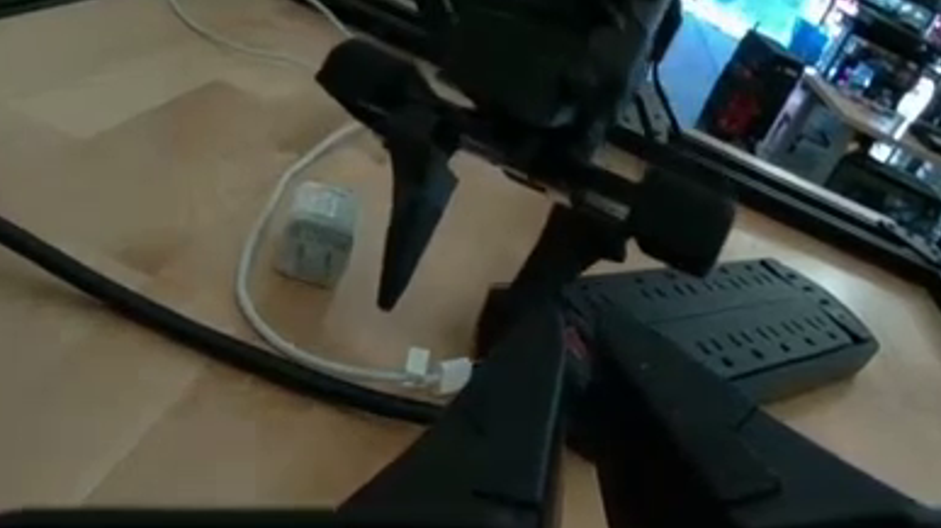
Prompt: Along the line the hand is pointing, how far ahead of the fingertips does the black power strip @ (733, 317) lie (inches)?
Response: Approximately 12 inches.

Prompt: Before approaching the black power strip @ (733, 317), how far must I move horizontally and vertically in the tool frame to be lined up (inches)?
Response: Shift 5 inches right and 7 inches down.

